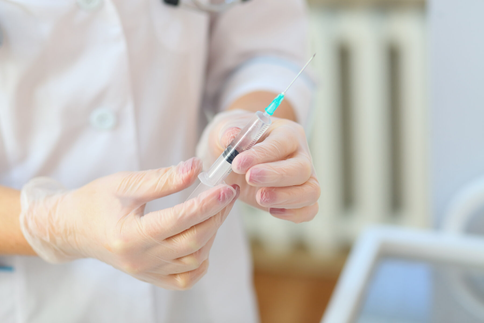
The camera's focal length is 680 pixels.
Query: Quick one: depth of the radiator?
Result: Looks like 56.4 inches.
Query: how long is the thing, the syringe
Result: Roughly 6.2 inches at its longest.
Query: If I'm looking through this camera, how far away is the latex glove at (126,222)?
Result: It's roughly 21.4 inches from the lens.
